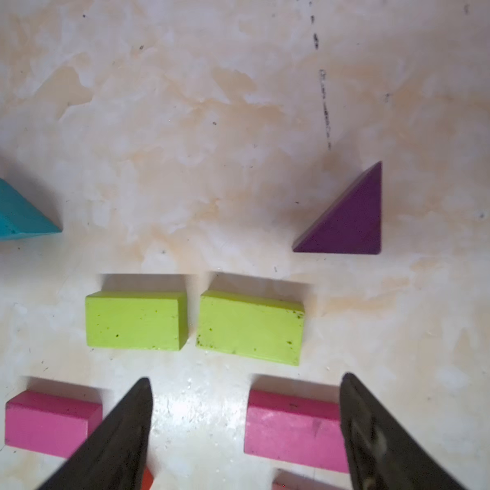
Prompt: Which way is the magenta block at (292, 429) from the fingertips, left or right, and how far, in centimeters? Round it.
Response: Close to 3 cm to the right.

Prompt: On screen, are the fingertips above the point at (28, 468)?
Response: Yes.

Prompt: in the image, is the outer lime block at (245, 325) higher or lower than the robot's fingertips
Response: The outer lime block at (245, 325) is higher in the image.

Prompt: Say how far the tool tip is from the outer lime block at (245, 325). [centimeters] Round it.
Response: Approximately 6 cm.

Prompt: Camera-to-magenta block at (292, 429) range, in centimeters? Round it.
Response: Close to 15 cm.

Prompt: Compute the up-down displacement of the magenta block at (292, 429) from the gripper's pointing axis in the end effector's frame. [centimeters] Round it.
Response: Should be 7 cm down.

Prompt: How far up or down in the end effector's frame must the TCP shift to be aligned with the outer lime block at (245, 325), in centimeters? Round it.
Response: Move 2 cm down.

